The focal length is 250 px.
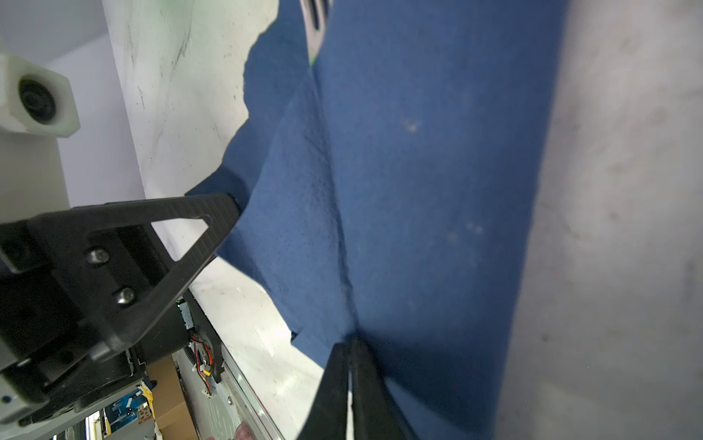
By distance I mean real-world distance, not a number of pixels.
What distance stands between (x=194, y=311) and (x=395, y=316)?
0.333 meters

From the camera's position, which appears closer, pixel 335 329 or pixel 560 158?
pixel 560 158

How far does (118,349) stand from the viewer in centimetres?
11.4

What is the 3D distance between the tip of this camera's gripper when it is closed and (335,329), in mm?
13

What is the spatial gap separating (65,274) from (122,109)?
0.525 metres

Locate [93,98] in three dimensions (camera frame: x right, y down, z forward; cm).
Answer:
(-45.7, -19.3, 44.4)

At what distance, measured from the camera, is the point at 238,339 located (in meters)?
0.232

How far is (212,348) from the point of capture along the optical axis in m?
0.293

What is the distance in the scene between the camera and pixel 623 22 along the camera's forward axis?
0.132 feet

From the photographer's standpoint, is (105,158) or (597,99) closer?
(597,99)

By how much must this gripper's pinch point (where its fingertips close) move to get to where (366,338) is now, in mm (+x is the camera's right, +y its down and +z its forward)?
(8, -6, 0)

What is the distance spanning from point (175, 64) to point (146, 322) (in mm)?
187

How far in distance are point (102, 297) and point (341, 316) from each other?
4.31 inches

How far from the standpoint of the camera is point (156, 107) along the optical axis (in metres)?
0.280

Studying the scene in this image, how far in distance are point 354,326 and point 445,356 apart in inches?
1.37

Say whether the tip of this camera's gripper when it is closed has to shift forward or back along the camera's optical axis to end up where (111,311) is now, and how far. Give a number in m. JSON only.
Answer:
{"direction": "forward", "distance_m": 0.018}

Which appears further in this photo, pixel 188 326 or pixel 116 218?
pixel 188 326

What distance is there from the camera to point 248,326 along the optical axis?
8.10 inches

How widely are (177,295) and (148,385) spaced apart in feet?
2.495

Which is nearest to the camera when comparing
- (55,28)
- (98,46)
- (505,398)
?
(505,398)

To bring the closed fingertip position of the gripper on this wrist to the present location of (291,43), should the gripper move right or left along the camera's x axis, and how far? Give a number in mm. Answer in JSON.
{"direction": "left", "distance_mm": 18}

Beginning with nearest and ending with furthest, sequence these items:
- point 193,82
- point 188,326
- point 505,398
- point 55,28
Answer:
1. point 505,398
2. point 193,82
3. point 188,326
4. point 55,28

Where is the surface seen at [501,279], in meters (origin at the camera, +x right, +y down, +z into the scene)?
(0.039, 0.016, 0.062)

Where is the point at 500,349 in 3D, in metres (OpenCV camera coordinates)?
(0.041, 0.034, 0.066)

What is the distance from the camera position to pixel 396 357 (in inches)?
3.41

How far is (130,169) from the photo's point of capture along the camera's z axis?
0.509 meters

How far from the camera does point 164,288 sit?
0.399 feet
